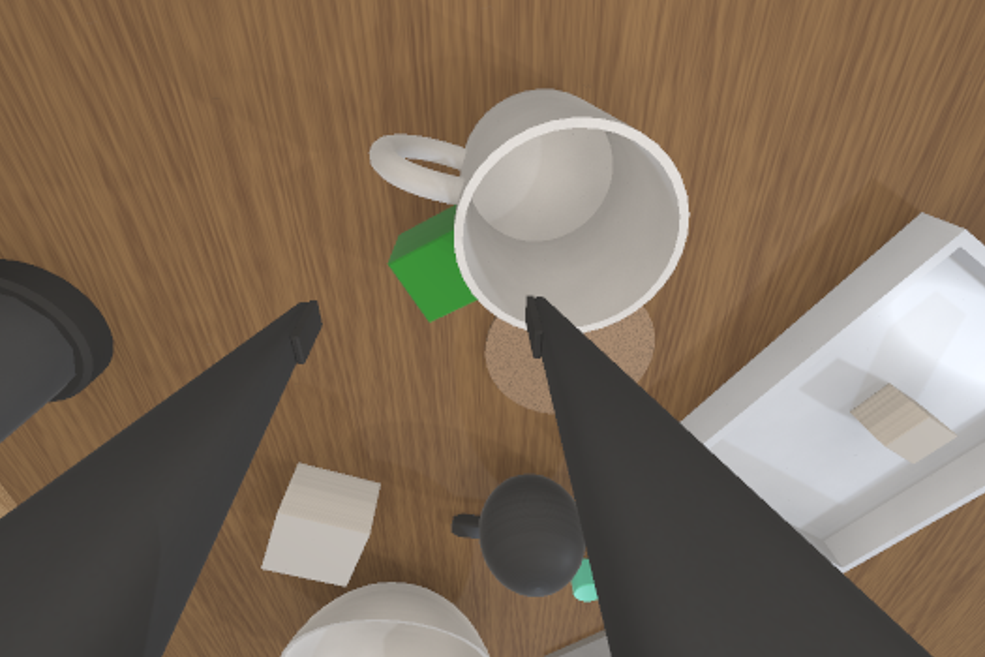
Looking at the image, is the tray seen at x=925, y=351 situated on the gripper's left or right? Right
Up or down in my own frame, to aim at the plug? Down
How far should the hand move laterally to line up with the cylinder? Right 10.4 cm
